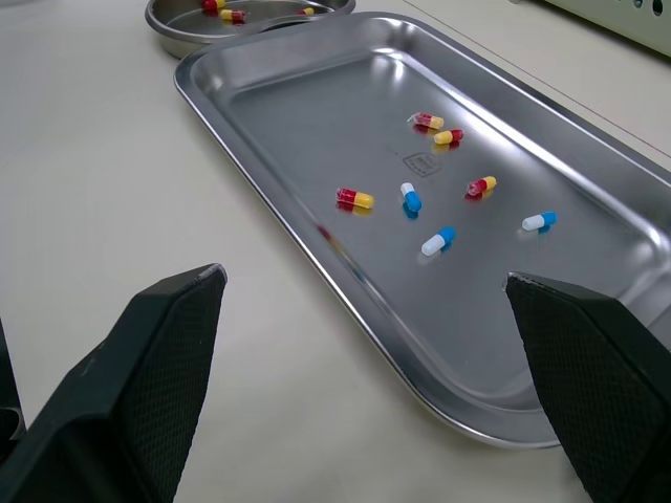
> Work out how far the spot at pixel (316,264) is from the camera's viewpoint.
About 17.5 cm
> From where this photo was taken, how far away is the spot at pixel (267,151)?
About 25.1 cm
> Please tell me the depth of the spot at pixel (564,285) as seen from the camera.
About 8.6 cm
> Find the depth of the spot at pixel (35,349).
About 16.6 cm
